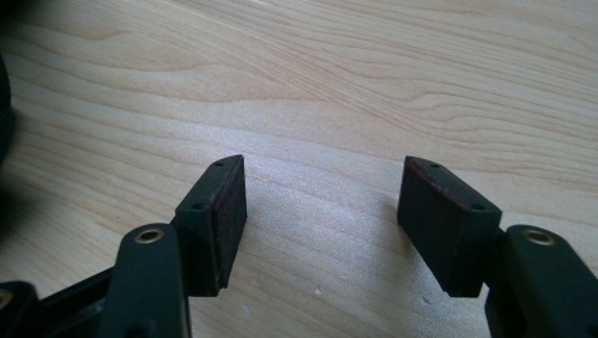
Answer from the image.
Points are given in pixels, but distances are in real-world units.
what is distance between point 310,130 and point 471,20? 115 mm
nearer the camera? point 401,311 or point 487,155 point 401,311
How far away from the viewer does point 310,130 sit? 128 mm
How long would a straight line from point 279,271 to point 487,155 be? 95 mm
